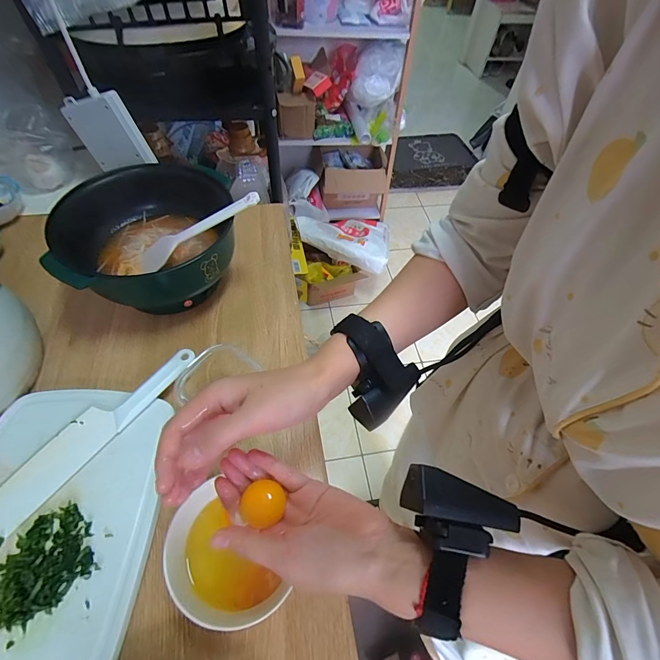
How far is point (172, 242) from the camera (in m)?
0.475
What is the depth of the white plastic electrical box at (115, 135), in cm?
60.7
